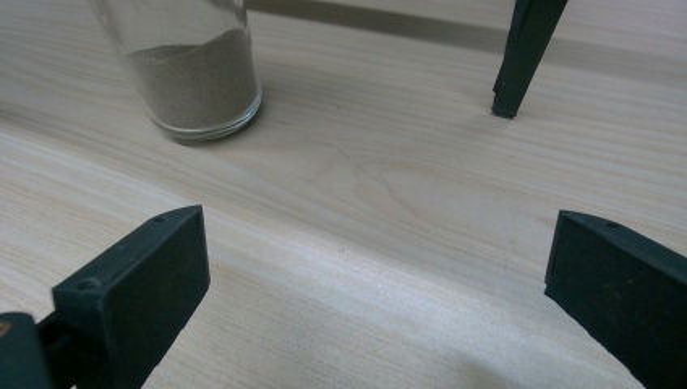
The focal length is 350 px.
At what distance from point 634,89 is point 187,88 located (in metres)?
0.360

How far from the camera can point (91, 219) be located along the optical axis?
213 mm

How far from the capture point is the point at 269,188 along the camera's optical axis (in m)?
0.230

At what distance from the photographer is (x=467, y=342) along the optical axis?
6.50 inches

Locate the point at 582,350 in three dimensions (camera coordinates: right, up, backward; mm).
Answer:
(111, -73, -163)

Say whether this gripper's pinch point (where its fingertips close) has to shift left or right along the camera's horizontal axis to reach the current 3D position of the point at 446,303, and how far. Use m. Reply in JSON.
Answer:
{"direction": "right", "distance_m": 0.044}

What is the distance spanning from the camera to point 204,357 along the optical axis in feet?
0.528

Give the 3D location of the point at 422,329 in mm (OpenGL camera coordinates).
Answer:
(38, -65, -169)

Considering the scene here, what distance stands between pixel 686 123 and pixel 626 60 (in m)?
0.097

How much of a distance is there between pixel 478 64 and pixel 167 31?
0.869 feet

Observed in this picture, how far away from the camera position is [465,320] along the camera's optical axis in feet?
0.566

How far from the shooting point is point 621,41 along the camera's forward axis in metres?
0.357

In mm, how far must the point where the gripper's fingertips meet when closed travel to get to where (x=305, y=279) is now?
89

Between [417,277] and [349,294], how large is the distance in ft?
0.123

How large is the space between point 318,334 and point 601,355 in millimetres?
132

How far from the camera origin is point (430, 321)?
0.172 m

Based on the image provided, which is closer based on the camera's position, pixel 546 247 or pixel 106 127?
pixel 546 247

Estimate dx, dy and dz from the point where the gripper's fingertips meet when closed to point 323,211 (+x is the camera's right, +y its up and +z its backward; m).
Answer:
(-0.021, -0.004, -0.105)

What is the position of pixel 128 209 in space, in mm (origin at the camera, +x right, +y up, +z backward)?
(-133, -10, -218)

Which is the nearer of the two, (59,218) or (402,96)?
(59,218)

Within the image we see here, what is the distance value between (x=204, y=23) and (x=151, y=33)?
3.0 centimetres

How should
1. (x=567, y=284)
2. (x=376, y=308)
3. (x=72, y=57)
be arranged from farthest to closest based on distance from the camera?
(x=72, y=57) → (x=376, y=308) → (x=567, y=284)

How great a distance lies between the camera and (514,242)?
20.2 cm

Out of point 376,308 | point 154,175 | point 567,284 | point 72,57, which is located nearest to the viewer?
point 567,284

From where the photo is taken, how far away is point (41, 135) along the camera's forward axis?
10.40 inches

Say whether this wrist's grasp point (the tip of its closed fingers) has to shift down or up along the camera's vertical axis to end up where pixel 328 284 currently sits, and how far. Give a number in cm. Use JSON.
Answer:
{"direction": "down", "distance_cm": 4.1}
